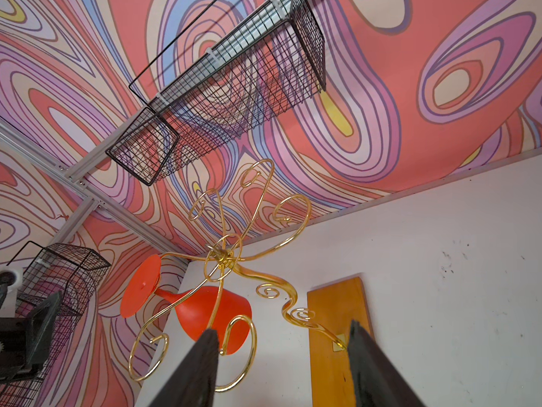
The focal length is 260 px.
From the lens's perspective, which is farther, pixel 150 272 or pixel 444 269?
pixel 444 269

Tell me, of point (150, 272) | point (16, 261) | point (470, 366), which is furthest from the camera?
point (16, 261)

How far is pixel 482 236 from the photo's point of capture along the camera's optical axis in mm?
441

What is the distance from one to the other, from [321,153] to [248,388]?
49.8 cm

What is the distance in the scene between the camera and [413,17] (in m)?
0.386

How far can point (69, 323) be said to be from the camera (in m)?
0.686

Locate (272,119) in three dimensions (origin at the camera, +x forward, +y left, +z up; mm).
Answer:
(561, -3, 176)

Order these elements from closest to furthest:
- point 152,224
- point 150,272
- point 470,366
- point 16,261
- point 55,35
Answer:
point 150,272
point 470,366
point 55,35
point 16,261
point 152,224

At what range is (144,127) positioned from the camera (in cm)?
61.6

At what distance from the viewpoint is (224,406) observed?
0.552m

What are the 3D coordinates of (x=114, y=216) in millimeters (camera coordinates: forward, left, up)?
(856, 512, -37)

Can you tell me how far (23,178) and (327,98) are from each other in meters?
0.811

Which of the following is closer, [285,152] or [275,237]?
[285,152]

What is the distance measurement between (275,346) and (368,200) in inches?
15.54

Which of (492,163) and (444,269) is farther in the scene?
(492,163)

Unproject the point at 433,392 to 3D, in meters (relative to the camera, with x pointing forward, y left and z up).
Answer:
(0.367, -0.233, -0.252)

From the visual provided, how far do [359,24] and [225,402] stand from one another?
72.5 centimetres

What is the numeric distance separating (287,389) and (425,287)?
12.21 inches

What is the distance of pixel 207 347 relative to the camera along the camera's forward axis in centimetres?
8.4

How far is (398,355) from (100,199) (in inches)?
34.71

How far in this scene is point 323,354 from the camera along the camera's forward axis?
1.542 feet

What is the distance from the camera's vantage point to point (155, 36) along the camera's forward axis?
0.483 metres

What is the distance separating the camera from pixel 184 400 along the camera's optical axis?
0.216 ft
